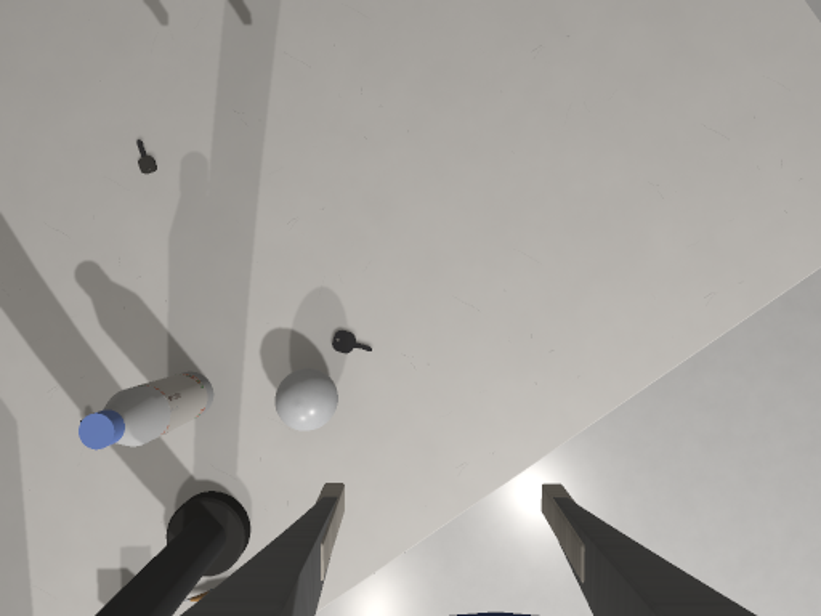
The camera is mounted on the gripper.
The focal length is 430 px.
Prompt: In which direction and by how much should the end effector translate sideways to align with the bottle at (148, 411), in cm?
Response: 25.1cm left

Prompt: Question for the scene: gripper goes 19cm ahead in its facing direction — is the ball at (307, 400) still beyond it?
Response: yep

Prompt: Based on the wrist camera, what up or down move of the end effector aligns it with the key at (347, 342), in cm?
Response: 1.1cm up

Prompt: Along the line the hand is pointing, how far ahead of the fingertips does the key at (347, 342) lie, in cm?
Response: 34.6cm

